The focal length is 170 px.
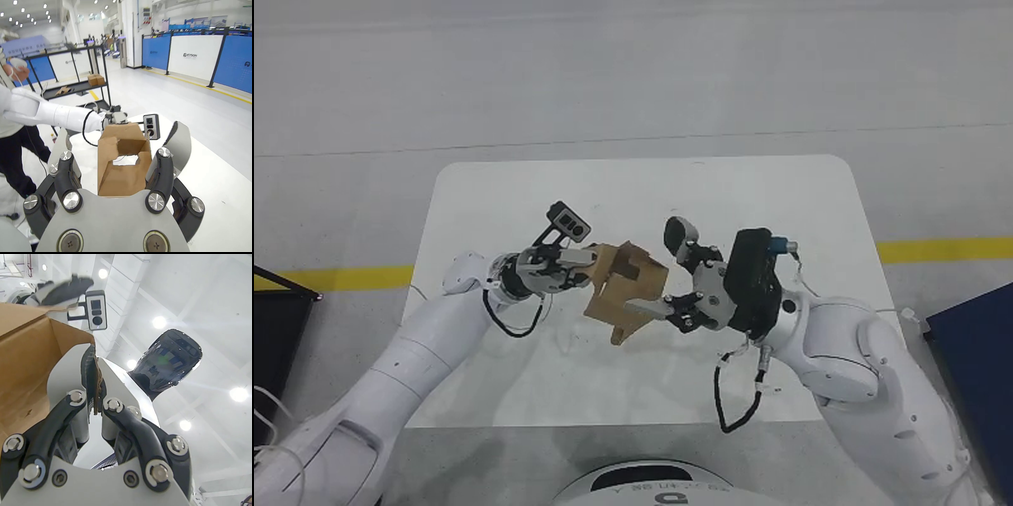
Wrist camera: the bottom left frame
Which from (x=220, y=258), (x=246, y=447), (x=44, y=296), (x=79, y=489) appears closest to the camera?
(x=79, y=489)

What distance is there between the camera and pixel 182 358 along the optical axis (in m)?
0.570

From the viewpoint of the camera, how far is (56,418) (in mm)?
74

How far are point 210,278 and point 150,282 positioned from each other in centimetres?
154.9

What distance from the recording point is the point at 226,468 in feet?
17.185

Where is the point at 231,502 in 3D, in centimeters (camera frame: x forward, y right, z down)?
(509.8, 282.0, 329.6)

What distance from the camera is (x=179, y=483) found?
0.071 metres

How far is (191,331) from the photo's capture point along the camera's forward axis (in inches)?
189.50

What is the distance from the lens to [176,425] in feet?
18.853

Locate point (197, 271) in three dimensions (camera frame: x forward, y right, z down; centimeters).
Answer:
(415.4, 178.4, -267.6)

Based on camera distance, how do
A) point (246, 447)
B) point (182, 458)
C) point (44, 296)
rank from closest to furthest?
point (182, 458), point (44, 296), point (246, 447)

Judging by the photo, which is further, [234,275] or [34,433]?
[234,275]

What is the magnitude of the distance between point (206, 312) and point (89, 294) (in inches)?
193.90

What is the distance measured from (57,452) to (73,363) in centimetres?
5.0

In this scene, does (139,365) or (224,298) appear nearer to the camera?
(139,365)

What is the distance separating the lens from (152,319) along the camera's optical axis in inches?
208.02

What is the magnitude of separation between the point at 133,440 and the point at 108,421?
0.054ft

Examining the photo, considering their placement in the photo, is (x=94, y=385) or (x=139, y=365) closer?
(x=94, y=385)

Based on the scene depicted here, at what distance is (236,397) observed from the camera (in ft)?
15.603

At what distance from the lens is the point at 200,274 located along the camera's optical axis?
163.66 inches

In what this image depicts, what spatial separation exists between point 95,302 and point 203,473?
6.572 meters

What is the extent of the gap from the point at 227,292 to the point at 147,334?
2.330m

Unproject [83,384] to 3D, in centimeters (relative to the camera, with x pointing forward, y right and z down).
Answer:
(9.5, -2.4, 0.3)
